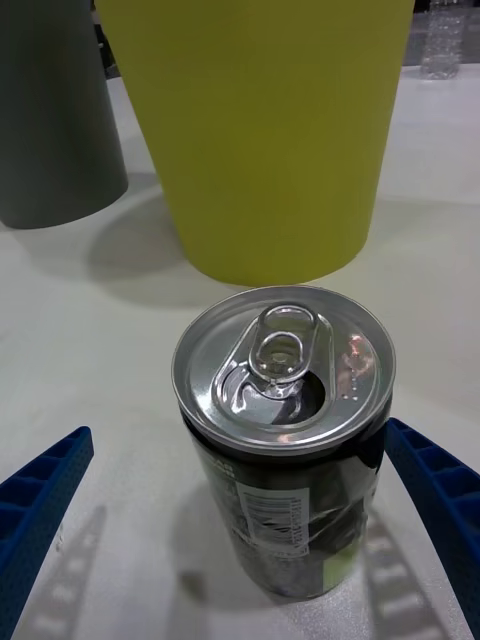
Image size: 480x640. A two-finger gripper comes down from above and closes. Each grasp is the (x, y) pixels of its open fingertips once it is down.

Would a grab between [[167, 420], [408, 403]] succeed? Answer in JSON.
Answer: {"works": true}

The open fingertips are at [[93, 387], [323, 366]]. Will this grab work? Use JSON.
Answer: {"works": false, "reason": "finger_hits_object"}

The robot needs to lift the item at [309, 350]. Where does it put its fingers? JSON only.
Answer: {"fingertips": [[155, 431], [424, 415]]}

